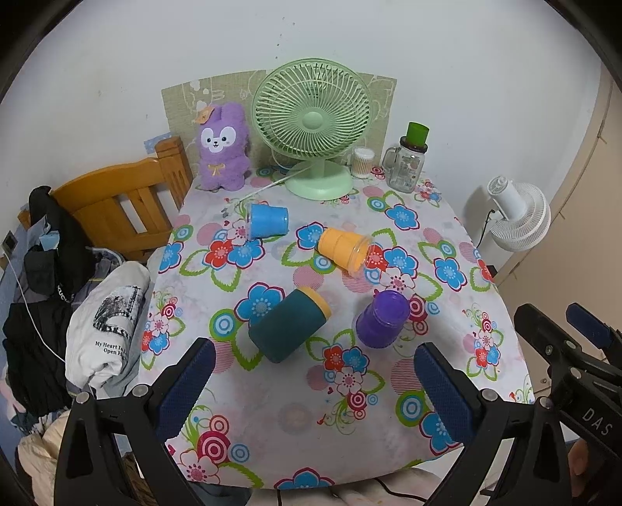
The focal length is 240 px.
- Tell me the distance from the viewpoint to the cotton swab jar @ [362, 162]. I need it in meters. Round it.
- 0.57 m.
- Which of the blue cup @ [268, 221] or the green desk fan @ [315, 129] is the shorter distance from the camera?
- The green desk fan.
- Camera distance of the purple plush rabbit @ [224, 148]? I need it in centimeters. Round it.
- 48 cm.
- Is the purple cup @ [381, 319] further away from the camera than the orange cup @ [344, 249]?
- No.
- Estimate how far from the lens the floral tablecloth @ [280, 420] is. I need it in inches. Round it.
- 11 in.
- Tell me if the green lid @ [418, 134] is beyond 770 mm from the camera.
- No.
